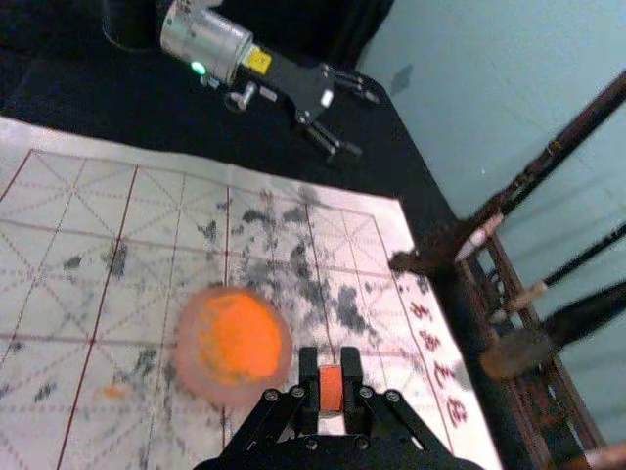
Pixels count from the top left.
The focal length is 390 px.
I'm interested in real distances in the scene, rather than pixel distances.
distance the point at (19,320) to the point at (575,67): 608 mm
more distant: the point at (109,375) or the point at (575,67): The point at (575,67)
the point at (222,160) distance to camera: 475 mm
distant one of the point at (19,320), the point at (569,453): The point at (569,453)
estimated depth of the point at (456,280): 489 mm
